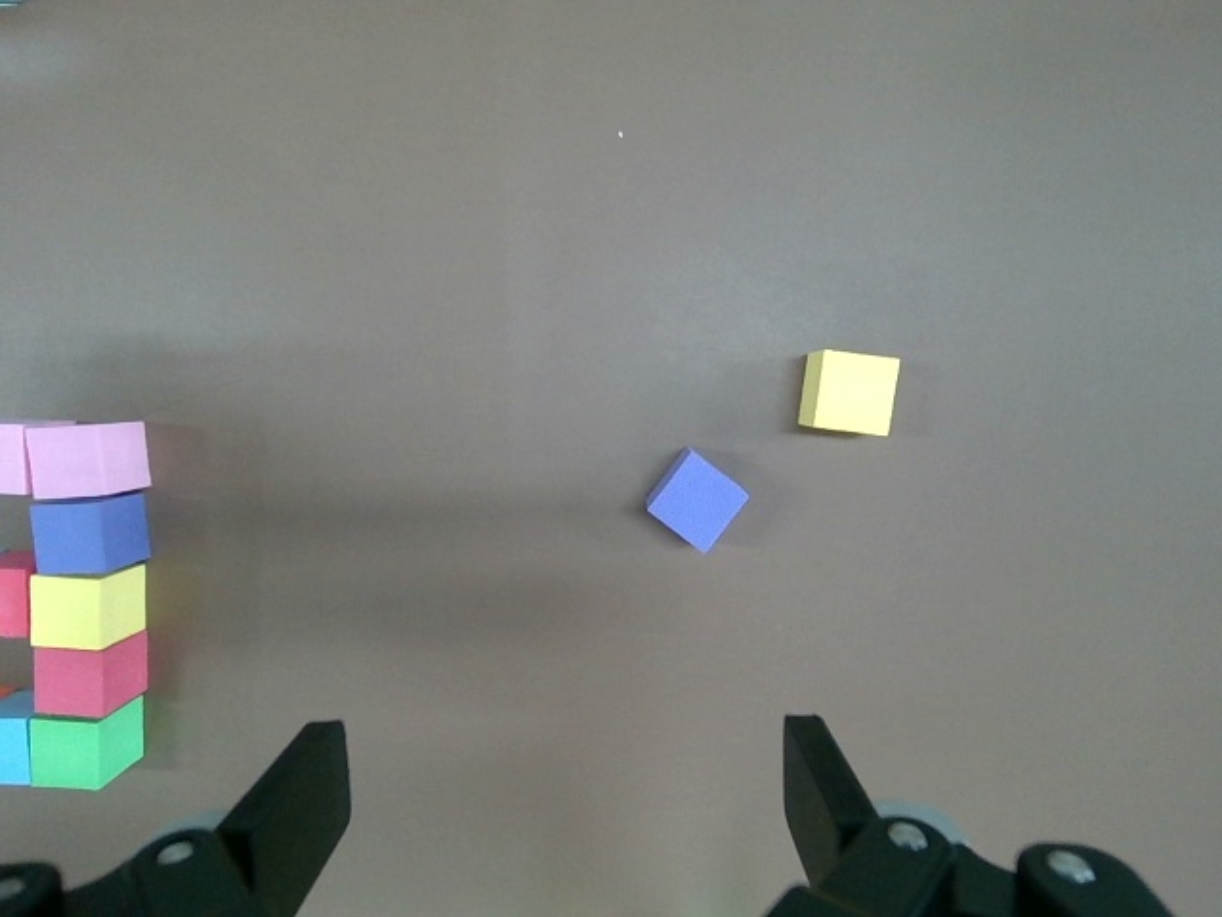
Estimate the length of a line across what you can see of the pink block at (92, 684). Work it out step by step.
Real size ≈ 6.0 cm
Edge pixels: (87, 649), (98, 717)
Size in the image = √((98 - 87)² + (717 - 649)²) = 69 px
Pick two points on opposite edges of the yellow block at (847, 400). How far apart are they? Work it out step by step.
Real size ≈ 6.0 cm
Edge pixels: (843, 430), (854, 354)
Size in the image = √((854 - 843)² + (430 - 354)²) = 77 px
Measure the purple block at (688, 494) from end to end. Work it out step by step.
Real size ≈ 6.6 cm
Edge pixels: (663, 475), (729, 525)
Size in the image = √((729 - 663)² + (525 - 475)²) = 83 px
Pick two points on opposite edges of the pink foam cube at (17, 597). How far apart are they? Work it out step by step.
Real size ≈ 7.3 cm
Edge pixels: (17, 553), (17, 637)
Size in the image = 637 - 553 = 84 px
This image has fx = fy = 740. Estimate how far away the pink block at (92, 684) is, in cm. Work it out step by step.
Depth = focal length × real size / size in the image = 740 × 6.0 / 69 = 64.3 cm
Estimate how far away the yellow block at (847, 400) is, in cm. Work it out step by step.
Depth = focal length × real size / size in the image = 740 × 6.0 / 77 = 57.7 cm
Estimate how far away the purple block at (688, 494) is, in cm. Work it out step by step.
Depth = focal length × real size / size in the image = 740 × 6.6 / 83 = 58.8 cm
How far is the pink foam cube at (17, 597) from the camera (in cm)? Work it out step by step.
Depth = focal length × real size / size in the image = 740 × 7.3 / 84 = 64.3 cm
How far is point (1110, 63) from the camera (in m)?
0.606
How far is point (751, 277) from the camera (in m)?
0.634
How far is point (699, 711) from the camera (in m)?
0.675
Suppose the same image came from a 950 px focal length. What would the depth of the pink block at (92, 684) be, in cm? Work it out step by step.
Depth = focal length × real size / size in the image = 950 × 6.0 / 69 = 82.6 cm
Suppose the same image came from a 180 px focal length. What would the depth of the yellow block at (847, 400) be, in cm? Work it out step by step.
Depth = focal length × real size / size in the image = 180 × 6.0 / 77 = 14.0 cm
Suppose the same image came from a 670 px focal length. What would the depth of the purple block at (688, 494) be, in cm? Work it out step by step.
Depth = focal length × real size / size in the image = 670 × 6.6 / 83 = 53.3 cm
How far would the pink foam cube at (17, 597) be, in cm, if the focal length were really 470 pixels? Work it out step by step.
Depth = focal length × real size / size in the image = 470 × 7.3 / 84 = 40.8 cm
